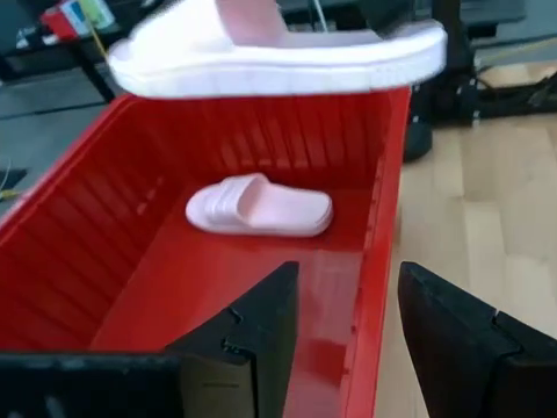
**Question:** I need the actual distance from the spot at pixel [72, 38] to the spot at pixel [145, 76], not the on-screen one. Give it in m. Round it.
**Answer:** About 2.52 meters.

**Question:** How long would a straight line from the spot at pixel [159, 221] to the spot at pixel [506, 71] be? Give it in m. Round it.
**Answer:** About 0.75 meters.

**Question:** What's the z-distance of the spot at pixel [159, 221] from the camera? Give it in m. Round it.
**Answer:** About 0.69 meters.

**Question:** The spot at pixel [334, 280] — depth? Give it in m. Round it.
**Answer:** About 0.53 meters.

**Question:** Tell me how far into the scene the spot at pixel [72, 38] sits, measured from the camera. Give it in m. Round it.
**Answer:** About 2.34 meters.

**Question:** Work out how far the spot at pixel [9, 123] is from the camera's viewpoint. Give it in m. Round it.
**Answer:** About 3.94 meters.

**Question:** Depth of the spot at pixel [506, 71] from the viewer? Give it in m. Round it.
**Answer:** About 0.73 meters.

